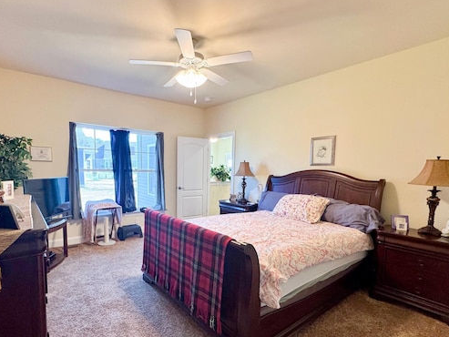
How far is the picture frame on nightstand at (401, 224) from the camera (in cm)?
253.8
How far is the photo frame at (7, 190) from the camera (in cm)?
233.3
